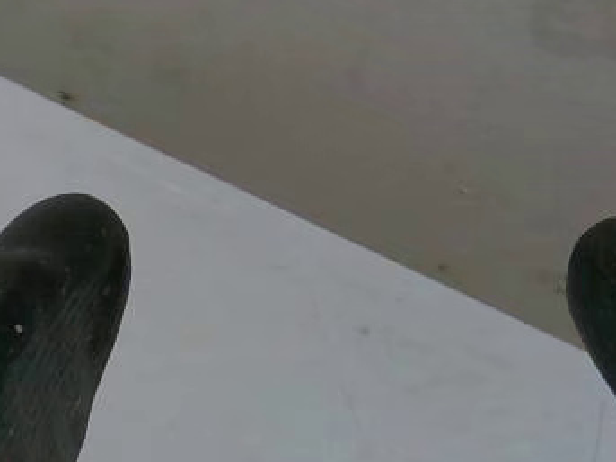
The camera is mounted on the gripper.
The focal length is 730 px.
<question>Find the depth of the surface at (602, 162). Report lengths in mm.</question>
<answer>About 416 mm</answer>
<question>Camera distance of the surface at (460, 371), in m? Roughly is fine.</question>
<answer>About 0.29 m</answer>
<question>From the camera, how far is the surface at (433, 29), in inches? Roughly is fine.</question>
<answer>About 17 in</answer>
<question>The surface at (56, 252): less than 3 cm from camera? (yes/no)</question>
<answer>No</answer>
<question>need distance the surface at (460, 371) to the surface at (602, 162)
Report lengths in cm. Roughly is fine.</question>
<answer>About 19 cm</answer>
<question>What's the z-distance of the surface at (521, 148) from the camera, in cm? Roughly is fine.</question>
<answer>About 43 cm</answer>
